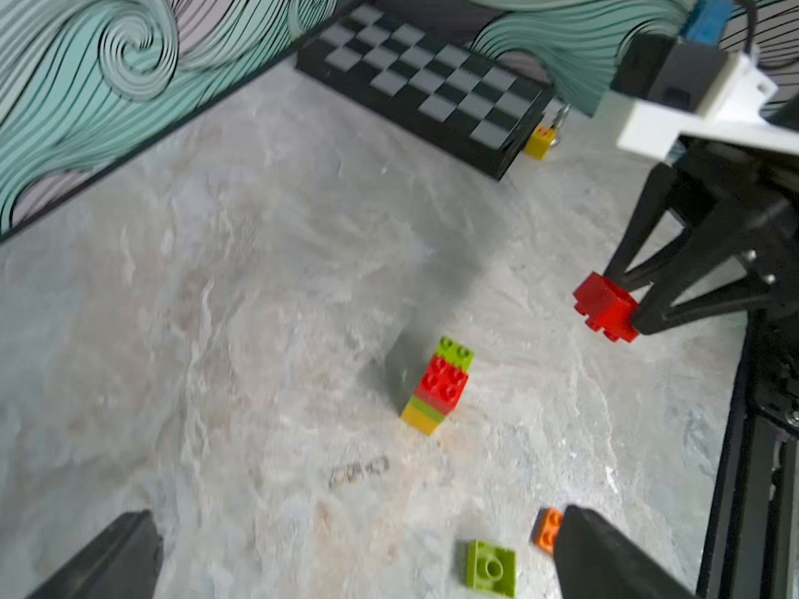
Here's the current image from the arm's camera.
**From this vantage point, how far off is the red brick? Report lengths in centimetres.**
27.8

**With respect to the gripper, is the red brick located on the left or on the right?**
right

